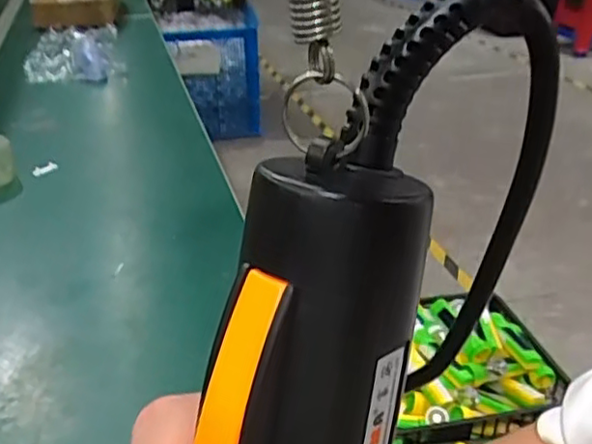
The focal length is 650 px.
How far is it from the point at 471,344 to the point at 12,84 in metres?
1.087

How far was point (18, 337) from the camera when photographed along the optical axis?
1.966 feet

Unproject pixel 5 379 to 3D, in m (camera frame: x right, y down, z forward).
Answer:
(-0.248, 0.135, 0.542)

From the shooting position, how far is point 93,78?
4.555 ft

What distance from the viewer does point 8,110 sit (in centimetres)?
113.5

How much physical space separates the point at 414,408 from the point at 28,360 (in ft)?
3.047

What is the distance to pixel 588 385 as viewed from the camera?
1.237ft

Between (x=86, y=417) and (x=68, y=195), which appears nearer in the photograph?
(x=86, y=417)

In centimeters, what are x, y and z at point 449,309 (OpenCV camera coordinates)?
(34.5, 19.7, 147.4)

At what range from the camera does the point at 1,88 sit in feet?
3.932

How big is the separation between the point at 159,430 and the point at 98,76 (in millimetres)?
1363

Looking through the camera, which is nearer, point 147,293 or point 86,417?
point 86,417

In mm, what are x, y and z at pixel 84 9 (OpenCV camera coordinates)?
(-600, -605, 1811)

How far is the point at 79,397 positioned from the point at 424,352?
3.208 feet

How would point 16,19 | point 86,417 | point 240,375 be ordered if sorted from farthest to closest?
point 16,19, point 86,417, point 240,375

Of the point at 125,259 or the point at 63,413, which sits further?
the point at 125,259

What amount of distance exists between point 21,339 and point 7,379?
0.202 ft

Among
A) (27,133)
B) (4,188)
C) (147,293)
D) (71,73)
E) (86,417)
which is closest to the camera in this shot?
(86,417)

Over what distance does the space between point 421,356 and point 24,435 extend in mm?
1035

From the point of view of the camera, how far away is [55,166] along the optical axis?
36.15 inches

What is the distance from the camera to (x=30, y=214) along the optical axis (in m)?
0.842

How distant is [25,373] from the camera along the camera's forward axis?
0.549 meters

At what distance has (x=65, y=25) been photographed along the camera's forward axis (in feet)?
5.842
